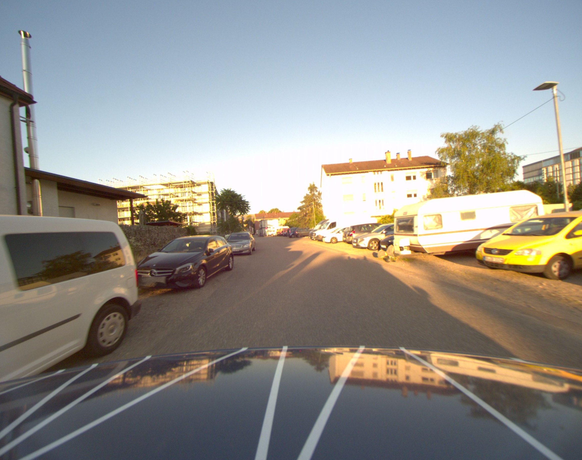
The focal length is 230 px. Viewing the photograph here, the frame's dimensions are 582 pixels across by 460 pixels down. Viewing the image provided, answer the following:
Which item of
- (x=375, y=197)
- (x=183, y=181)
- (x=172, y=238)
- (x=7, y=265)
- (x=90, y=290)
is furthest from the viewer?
(x=183, y=181)

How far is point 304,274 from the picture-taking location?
27.4ft

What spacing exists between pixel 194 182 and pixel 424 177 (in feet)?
135

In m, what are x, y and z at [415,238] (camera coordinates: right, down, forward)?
(4.73, 0.32, 8.77)

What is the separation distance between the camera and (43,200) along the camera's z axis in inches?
324

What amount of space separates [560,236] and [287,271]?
7.67 meters

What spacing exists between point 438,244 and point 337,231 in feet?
42.1

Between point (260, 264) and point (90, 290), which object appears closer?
point (90, 290)

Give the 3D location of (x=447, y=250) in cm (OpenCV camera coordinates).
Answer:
(577, 75, 857)

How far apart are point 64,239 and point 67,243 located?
0.18ft

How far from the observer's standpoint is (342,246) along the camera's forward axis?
18.7 m

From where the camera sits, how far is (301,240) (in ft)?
103

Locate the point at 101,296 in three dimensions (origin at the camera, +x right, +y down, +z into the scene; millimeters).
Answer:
(-2455, 854, 2868)

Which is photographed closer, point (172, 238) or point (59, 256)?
point (59, 256)

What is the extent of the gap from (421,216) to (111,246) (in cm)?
915

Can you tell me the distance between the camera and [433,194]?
2888 centimetres

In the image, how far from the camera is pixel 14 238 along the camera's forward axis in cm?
214

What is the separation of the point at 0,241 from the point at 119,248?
1.40 meters

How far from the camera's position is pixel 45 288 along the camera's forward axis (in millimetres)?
2370

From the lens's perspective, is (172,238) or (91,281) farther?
(172,238)

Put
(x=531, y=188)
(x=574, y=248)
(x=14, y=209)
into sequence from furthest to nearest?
(x=531, y=188) > (x=14, y=209) > (x=574, y=248)

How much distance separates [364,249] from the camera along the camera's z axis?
13.7 metres

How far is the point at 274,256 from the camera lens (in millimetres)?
14288
